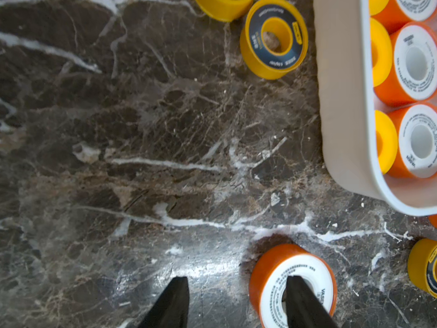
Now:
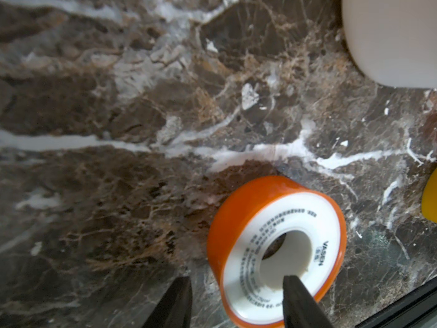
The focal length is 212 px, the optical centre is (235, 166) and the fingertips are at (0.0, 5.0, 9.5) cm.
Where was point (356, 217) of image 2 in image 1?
[351, 278]
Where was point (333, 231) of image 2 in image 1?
[328, 282]
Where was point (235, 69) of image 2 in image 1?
[268, 186]
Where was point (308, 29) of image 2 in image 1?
[305, 164]
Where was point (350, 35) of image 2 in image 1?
[328, 165]
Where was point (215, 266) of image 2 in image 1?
[255, 297]
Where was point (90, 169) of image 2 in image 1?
[197, 235]
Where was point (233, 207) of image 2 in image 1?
[264, 261]
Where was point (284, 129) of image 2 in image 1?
[295, 216]
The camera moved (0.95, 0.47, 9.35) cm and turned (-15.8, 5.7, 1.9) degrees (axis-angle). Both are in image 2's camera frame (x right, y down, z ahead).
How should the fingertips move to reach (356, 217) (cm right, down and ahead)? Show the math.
In image 1: (351, 278)
Lens distortion: small
Without the rotation = (351, 278) rotated by (15.8, -5.7, -1.9) degrees = (318, 205)
Parallax in x = 318 - 356 = -38 px
Pixels from centre = 318 - 235 = 83 px
Depth = (focal length * move right - pixels from centre * move ahead) / parallax = (212 * 0.95 - 83 * 9.35) / (-38) = (201.4 - 776.05) / (-38) = -574.65 / (-38) = 15.1 cm
Right of the camera ~ 8.6 cm
Down from the camera ~ 3.4 cm
Offset = (right, down, depth) - fingertips = (8.6, 3.4, 15.1) - (0.0, 5.0, 9.5) = (8.6, -1.6, 5.6) cm
Between the fingers? no
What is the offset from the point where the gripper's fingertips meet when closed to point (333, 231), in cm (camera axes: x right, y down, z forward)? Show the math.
In image 1: (328, 282)
Lens distortion: small
Without the rotation = (328, 282) rotated by (15.8, -5.7, -1.9) degrees = (299, 210)
Parallax in x = 299 - 333 = -34 px
Pixels from centre = 299 - 235 = 64 px
Depth = (focal length * move right - pixels from centre * move ahead) / parallax = (212 * 0.95 - 64 * 9.35) / (-34) = (201.4 - 598.4) / (-34) = -397 / (-34) = 11.7 cm
Right of the camera ~ 5.4 cm
Down from the camera ~ 3.4 cm
Offset = (right, down, depth) - fingertips = (5.4, 3.4, 11.7) - (0.0, 5.0, 9.5) = (5.4, -1.6, 2.2) cm
Between the fingers? no
